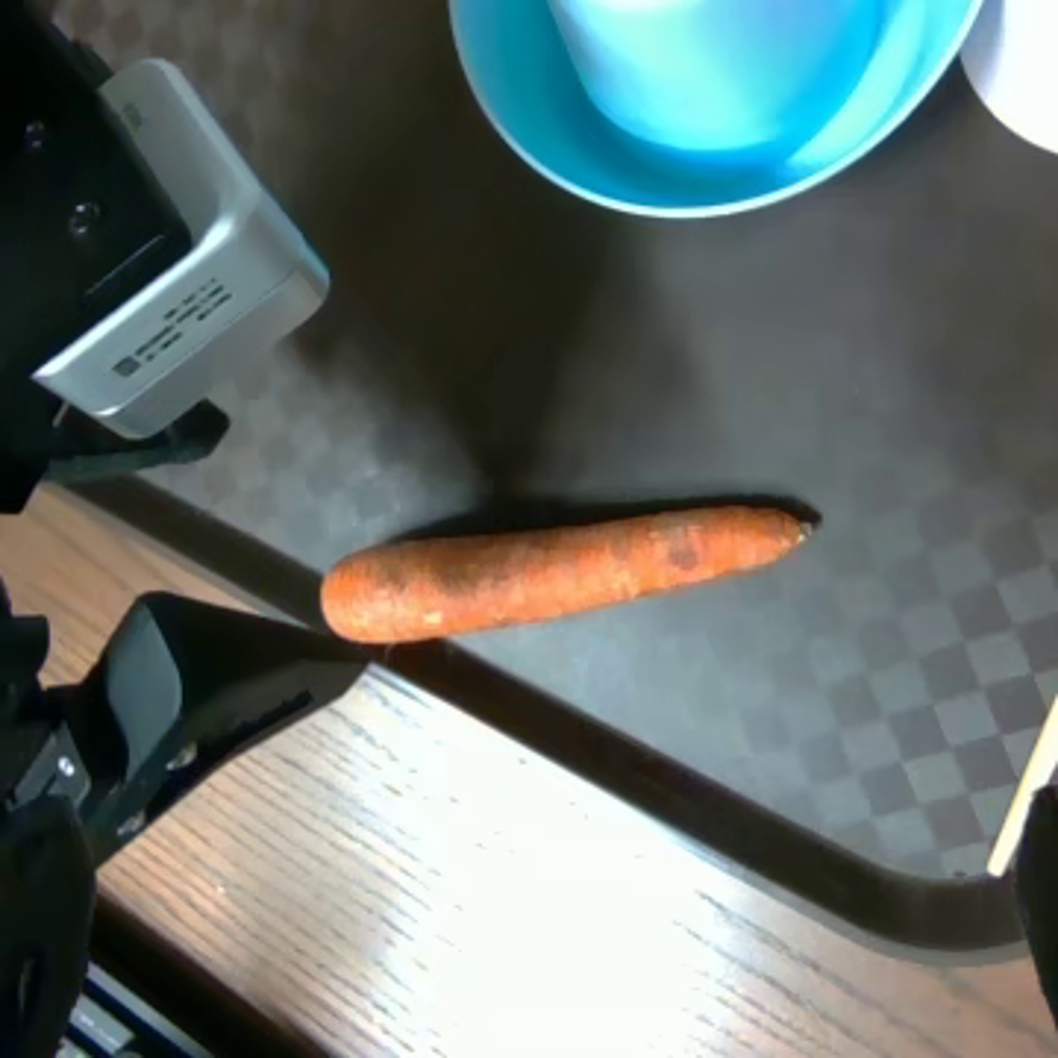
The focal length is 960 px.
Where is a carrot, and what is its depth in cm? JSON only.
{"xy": [418, 589], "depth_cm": 25.9}
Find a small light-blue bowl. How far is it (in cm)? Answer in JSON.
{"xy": [551, 121], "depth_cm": 23.0}
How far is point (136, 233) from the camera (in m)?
0.123
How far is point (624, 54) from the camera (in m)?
0.195
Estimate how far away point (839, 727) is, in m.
0.253
